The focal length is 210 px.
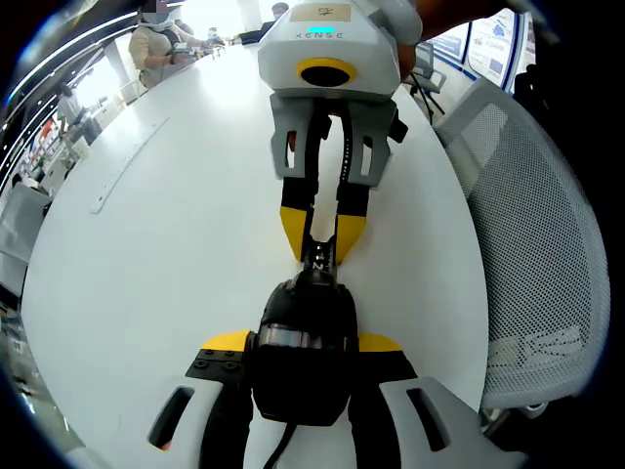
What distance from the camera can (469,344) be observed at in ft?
0.468

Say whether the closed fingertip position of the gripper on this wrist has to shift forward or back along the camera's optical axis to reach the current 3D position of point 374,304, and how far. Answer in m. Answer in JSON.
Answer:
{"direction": "forward", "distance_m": 0.053}

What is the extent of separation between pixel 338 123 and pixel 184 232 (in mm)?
269

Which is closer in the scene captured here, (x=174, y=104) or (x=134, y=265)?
(x=134, y=265)

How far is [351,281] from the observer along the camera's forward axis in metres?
0.178

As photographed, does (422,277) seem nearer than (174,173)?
Yes

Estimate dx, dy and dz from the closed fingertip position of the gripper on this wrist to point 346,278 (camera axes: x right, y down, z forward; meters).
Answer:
(0.030, -0.023, 0.064)

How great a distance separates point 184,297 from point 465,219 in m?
0.328

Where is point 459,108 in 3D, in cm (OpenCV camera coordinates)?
(25.9, -22.2, 22.9)

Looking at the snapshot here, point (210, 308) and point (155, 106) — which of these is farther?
point (155, 106)

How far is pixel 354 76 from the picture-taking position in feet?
0.248

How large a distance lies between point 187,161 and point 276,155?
214mm

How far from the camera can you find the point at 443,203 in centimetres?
21.5

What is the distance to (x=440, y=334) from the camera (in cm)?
15.1

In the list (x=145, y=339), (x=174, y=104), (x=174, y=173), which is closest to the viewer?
(x=145, y=339)

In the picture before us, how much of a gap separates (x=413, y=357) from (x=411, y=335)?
0.83 inches

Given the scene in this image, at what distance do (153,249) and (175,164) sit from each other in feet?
0.493

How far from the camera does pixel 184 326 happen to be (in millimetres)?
151

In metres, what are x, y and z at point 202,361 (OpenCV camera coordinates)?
(-0.046, 0.053, 0.070)

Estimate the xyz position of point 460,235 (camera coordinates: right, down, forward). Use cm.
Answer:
(17.9, -0.3, 19.5)

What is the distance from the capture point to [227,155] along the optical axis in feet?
0.848

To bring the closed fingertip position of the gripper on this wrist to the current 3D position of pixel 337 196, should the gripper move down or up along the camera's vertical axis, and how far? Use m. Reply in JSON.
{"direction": "up", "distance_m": 0.088}

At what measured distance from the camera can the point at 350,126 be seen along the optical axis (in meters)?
0.121

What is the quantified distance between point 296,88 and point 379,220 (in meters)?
0.153

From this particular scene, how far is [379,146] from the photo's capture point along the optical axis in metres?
0.122

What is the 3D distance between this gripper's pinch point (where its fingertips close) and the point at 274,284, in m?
0.068

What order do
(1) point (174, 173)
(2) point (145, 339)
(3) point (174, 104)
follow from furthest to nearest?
(3) point (174, 104) → (1) point (174, 173) → (2) point (145, 339)
